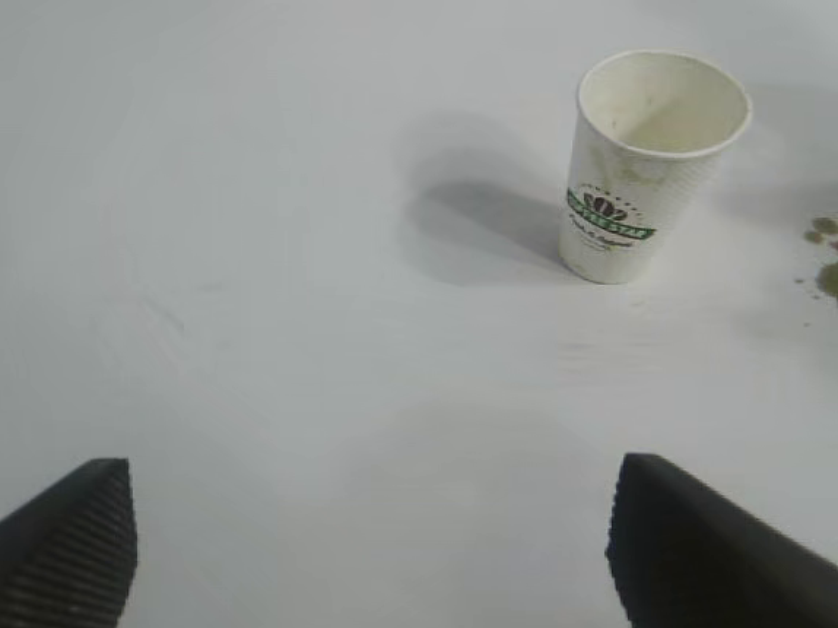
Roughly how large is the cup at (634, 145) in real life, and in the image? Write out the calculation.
Physical size ≈ 12.7 cm
Edge pixels: (561, 251), (695, 58)
Apparent size = √((695 − 561)² + (251 − 58)²) = 235 px
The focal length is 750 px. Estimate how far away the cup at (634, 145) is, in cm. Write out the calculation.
Depth = focal length × physical size ÷ apparent size = 750 × 12.7 ÷ 235 = 40.5 cm
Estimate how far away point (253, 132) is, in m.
0.550
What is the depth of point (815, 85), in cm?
57.8
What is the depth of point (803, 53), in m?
0.603
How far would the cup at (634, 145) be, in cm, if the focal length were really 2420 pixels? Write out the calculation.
Depth = focal length × physical size ÷ apparent size = 2420 × 12.7 ÷ 235 = 130.8 cm
